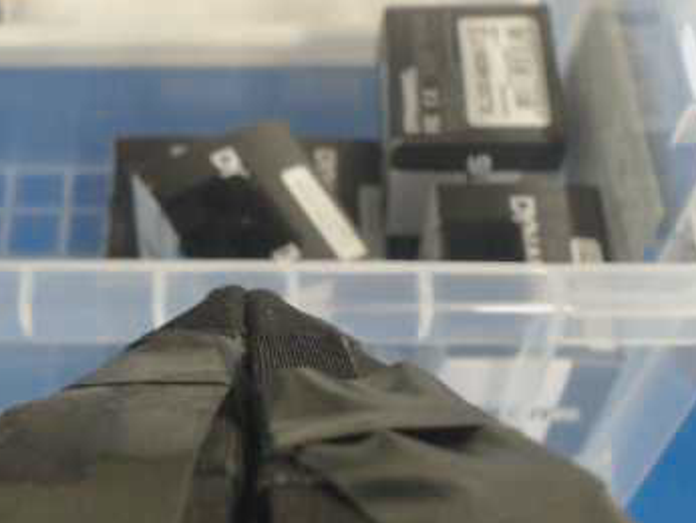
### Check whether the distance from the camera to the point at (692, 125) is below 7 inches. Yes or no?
No.

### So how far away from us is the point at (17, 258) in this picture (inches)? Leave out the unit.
17.4

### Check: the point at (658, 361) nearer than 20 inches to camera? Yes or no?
Yes.

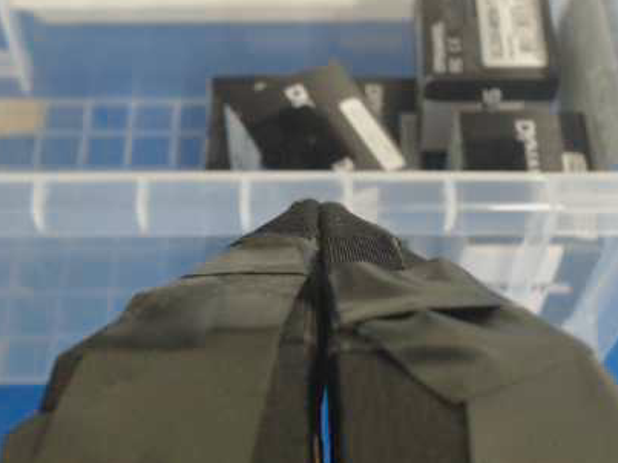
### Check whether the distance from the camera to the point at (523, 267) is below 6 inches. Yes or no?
No.

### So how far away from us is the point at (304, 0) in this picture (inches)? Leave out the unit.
17.8

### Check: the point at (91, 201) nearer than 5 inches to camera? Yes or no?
No.

